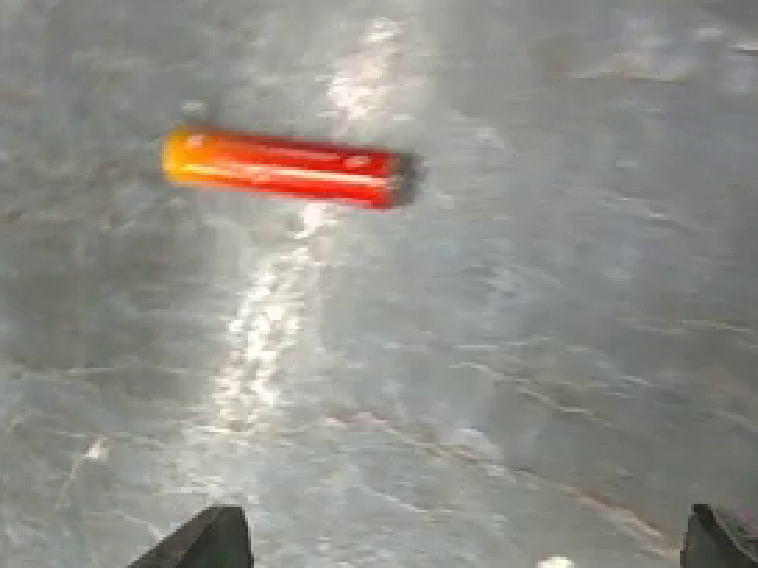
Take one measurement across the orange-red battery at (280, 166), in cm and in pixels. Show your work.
True size ≈ 4.7 cm
Edge pixels: (159, 151), (417, 184)
Size in the image = √((417 - 159)² + (184 - 151)²) = 260 px
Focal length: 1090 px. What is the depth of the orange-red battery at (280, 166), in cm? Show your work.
Depth = focal length · true size / size in the image = 1090 · 4.7 / 260 = 19.7 cm
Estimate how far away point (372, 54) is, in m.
0.20
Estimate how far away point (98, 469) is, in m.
0.23
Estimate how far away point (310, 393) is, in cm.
21.3
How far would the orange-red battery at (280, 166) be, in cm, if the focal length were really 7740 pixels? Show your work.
Depth = focal length · true size / size in the image = 7740 · 4.7 / 260 = 139.9 cm
